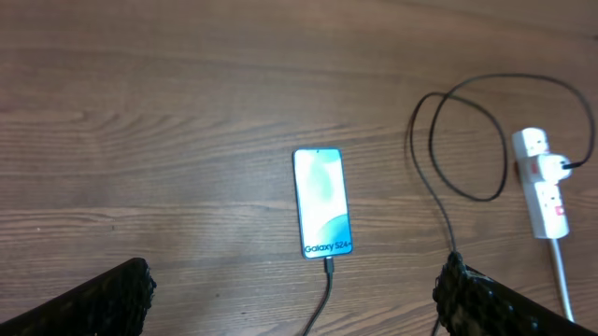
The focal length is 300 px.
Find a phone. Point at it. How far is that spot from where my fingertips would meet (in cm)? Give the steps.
Where the fingertips would meet: pixel (296, 276), depth ≈ 9.5 cm
Phone: pixel (322, 204), depth ≈ 44.3 cm
Forward = object depth - fingertip depth = 44.3 - 9.5 = 34.8 cm
Right of the fingertips ≈ 3.4 cm
Down from the fingertips ≈ 1.9 cm
Straight-line distance = √(forward² + right² + down²) = √(34.8² + 3.4² + 1.9²) = 35.0 cm
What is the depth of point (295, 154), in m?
0.45
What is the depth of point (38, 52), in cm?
38.3
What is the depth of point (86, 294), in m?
0.07
